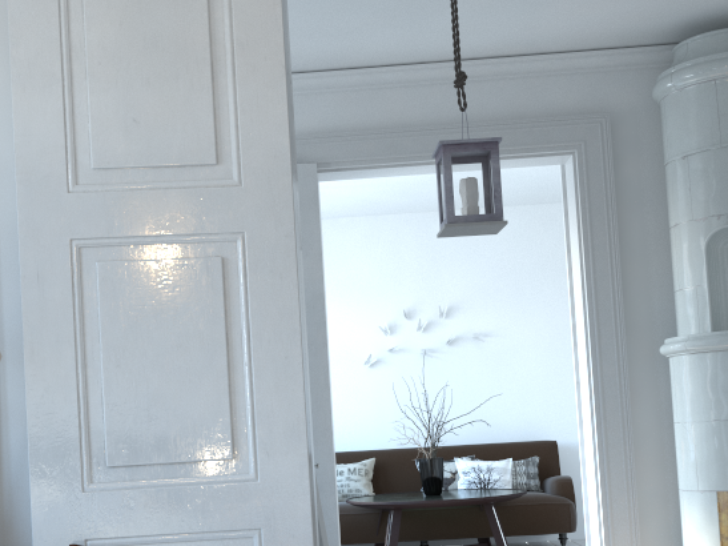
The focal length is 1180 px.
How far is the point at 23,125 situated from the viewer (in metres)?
2.83

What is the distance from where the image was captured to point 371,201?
9.52 m

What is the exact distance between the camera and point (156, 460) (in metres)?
2.76

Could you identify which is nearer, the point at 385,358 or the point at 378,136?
the point at 378,136

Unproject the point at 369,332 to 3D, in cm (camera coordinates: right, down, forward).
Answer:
(4, 50, 996)

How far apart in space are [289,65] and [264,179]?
53 cm

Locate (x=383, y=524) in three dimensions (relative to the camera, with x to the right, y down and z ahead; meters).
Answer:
(0.15, 1.88, 8.78)

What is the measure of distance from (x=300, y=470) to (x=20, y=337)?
2.59ft

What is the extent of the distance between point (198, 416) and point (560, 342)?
7.45 meters

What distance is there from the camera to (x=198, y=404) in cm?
280

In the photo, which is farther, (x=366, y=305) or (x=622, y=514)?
(x=366, y=305)

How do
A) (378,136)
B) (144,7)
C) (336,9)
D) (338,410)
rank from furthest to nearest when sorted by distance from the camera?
(338,410) → (378,136) → (336,9) → (144,7)

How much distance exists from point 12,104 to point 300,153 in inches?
128

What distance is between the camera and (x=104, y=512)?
107 inches

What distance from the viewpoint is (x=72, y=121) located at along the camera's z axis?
285cm

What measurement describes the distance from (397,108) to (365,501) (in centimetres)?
322

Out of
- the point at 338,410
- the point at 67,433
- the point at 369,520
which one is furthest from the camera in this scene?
the point at 338,410

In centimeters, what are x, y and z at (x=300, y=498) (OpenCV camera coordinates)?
(-15, 54, 280)

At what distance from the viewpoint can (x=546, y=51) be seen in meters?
6.04

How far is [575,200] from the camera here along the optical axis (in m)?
6.06

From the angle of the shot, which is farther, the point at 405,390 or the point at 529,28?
the point at 405,390

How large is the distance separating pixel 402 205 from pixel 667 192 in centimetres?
410

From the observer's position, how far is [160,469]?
9.08 ft
